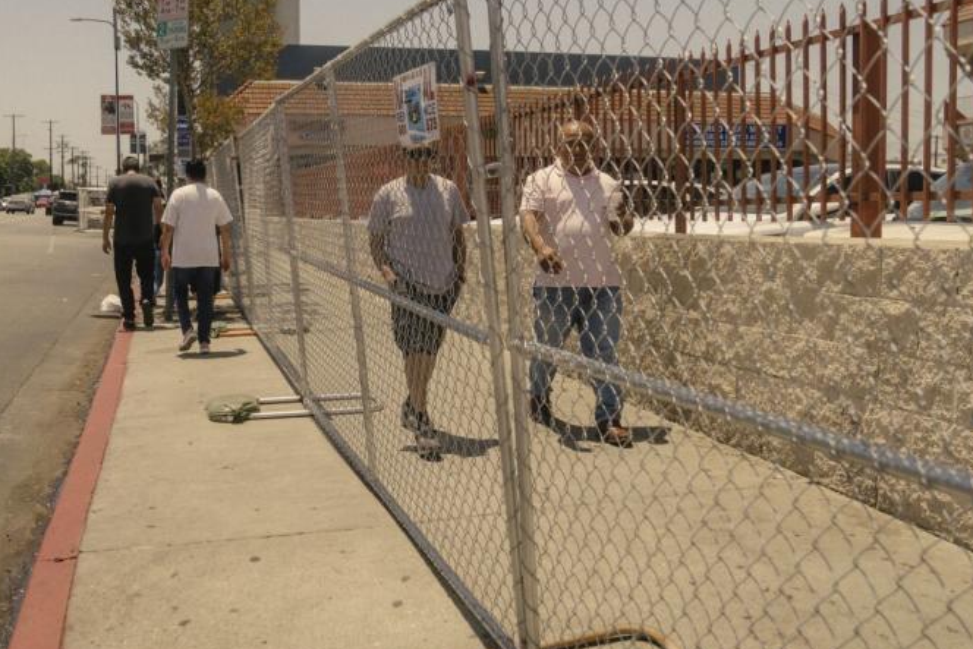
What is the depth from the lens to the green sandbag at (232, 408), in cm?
702.0
